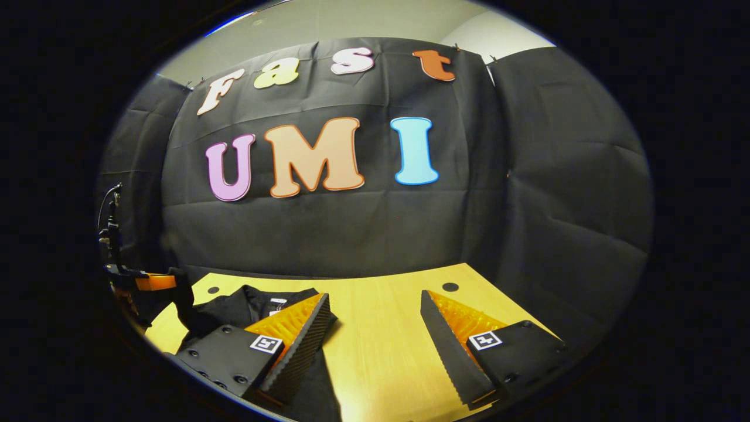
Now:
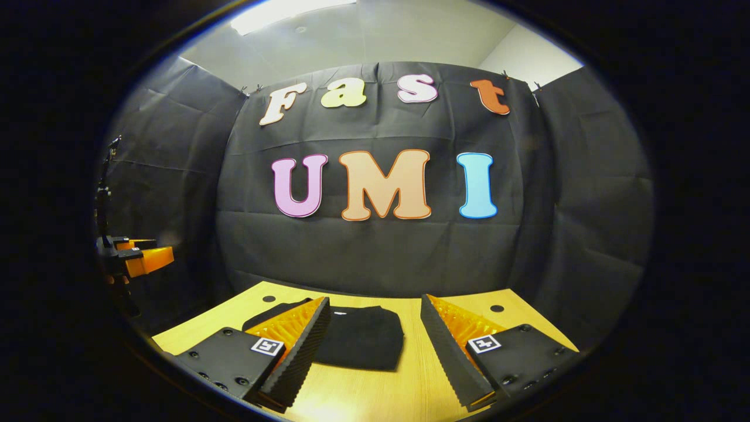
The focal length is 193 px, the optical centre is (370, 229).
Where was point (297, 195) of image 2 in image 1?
[229, 178]
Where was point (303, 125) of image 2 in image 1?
[235, 109]
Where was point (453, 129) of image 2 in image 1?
[387, 95]
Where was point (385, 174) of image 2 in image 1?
[312, 146]
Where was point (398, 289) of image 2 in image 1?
[337, 268]
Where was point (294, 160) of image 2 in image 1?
[225, 144]
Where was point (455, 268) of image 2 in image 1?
[397, 239]
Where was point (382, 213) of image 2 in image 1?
[311, 186]
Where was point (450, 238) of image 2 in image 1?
[388, 207]
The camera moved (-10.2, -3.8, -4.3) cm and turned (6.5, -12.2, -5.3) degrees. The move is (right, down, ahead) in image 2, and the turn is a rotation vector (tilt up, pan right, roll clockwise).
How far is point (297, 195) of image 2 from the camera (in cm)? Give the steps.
Match in image 1: (229, 178)
Lens distortion: too large to triangulate
Depth by eye ≈ 80.9 cm
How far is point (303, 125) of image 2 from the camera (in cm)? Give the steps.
Match in image 1: (235, 109)
Lens distortion: too large to triangulate
Depth by eye ≈ 78.5 cm
